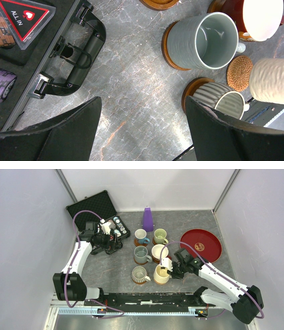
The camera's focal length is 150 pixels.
- Is the glossy brown round coaster near <191, 89> to the gripper's left or to its right?
- Right.
- If we only count the gripper's forward direction, how far is the light orange-brown woven coaster near <238, 72> from the fingertips, in inches?
- 7.1 inches.
- Does the light orange-brown woven coaster near <238, 72> lie left or right of the jaws?
- Right.
